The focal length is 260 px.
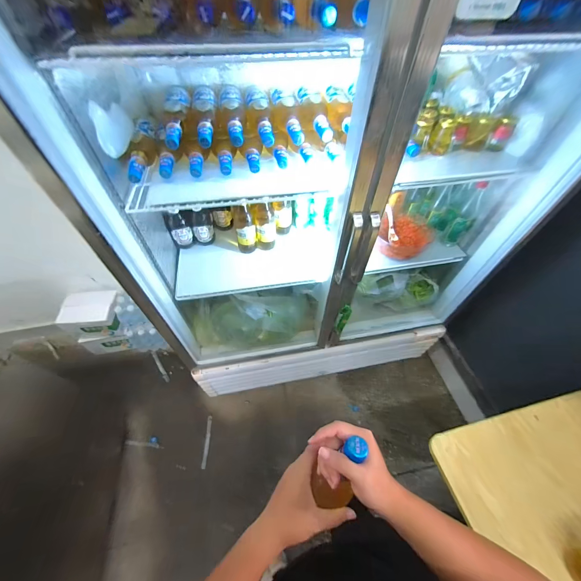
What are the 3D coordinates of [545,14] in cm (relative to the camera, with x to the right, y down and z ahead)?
(51.5, -55.8, 52.7)

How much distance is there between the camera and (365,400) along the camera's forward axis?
1419 millimetres

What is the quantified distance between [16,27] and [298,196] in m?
0.727

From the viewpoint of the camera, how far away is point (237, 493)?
1232mm

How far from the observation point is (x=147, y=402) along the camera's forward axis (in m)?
1.338

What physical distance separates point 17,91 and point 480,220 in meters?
1.149

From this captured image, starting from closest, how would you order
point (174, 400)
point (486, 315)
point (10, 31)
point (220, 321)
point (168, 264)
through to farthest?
1. point (10, 31)
2. point (168, 264)
3. point (220, 321)
4. point (486, 315)
5. point (174, 400)

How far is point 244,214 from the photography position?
2.866ft

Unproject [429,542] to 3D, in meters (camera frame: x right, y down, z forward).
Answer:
(0.160, 0.288, 0.299)

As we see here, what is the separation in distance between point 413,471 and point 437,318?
0.712 m

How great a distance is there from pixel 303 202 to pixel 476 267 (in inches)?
26.71

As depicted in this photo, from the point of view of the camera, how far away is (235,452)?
1.294 meters

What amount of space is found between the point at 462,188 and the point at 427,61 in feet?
2.085

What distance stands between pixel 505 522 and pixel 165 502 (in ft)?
4.026

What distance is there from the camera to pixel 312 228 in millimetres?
1078

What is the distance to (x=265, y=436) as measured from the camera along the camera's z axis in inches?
53.55

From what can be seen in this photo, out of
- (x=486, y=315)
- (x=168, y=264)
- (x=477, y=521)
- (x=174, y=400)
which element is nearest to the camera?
(x=477, y=521)

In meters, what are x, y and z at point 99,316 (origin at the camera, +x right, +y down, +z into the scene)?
(-1.123, 0.154, 1.537)

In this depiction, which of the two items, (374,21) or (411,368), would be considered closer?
(374,21)

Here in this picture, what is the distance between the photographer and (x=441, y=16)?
348mm

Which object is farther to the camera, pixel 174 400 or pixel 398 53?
pixel 174 400

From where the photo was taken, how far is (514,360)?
115.5 cm
